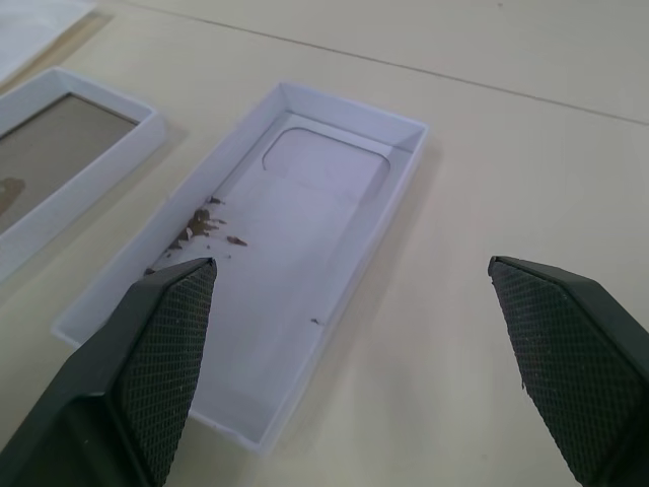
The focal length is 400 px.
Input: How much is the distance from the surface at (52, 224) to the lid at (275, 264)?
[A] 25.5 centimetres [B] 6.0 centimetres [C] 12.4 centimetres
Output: [C] 12.4 centimetres
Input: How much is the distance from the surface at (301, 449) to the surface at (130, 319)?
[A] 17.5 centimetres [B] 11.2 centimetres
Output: [B] 11.2 centimetres
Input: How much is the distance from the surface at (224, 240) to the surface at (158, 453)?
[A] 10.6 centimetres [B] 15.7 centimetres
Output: [B] 15.7 centimetres
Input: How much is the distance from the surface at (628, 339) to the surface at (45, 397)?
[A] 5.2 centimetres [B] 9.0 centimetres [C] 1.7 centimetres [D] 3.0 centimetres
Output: [B] 9.0 centimetres
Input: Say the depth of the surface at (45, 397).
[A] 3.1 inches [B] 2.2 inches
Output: [B] 2.2 inches
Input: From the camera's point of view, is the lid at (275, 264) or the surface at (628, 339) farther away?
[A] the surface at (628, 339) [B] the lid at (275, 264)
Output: [B] the lid at (275, 264)
